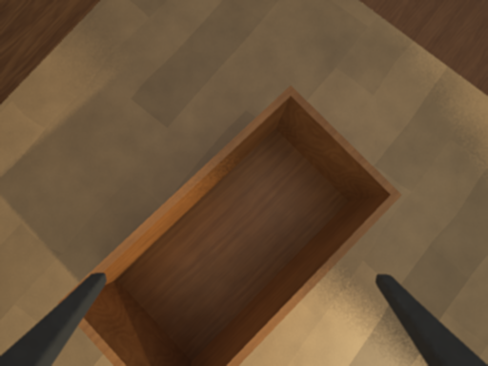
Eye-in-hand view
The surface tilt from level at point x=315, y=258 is 90 deg.
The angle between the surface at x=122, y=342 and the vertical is 0 deg.
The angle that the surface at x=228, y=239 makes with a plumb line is 90 deg.
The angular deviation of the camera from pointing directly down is 7 deg.
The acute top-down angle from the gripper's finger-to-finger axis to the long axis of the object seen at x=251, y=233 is 44 deg.
